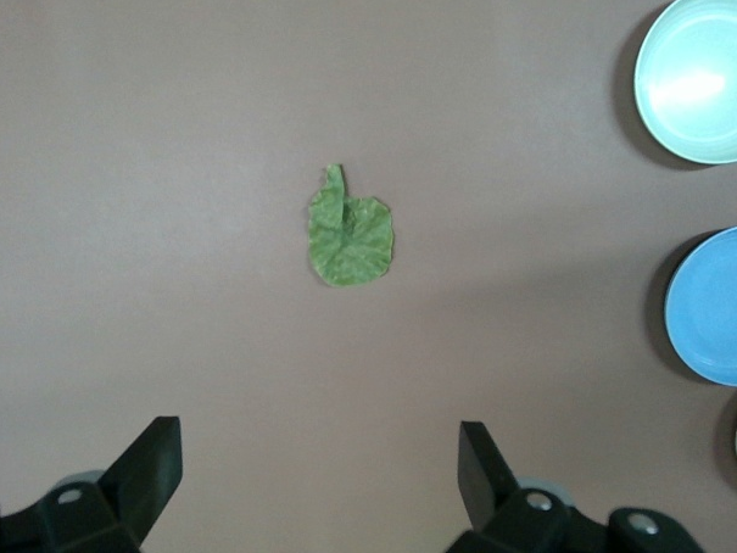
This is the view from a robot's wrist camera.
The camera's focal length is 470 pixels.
* **lateral gap to the lettuce @ x=350, y=233:** Right by 9 mm.
